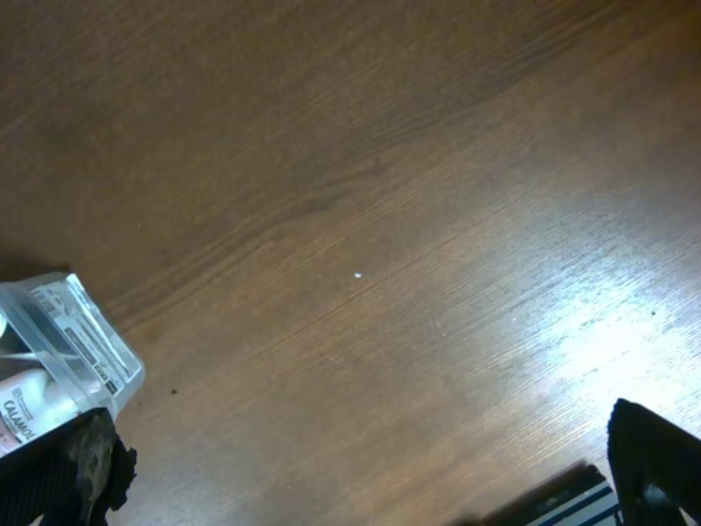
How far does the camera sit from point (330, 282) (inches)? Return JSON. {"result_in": 15.0}
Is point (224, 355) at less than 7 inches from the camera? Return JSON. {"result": false}
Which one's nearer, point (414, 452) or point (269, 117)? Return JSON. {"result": "point (269, 117)"}
